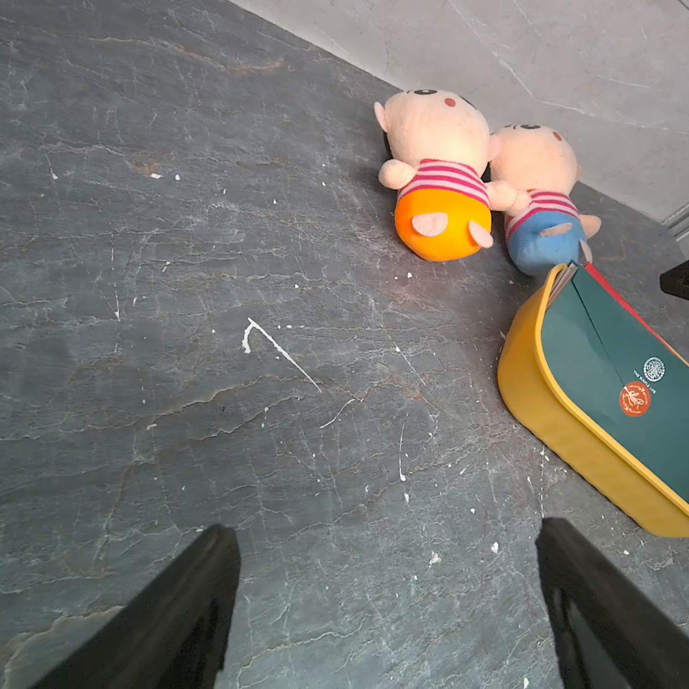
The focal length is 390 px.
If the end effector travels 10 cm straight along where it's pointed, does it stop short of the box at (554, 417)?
yes
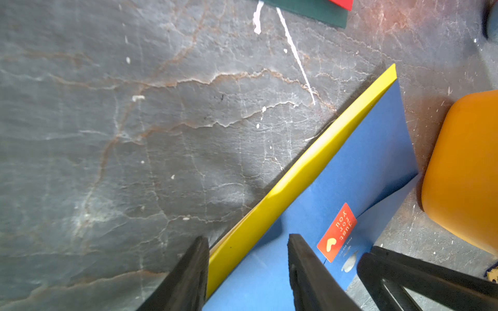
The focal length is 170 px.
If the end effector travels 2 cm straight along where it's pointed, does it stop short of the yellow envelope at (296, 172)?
yes
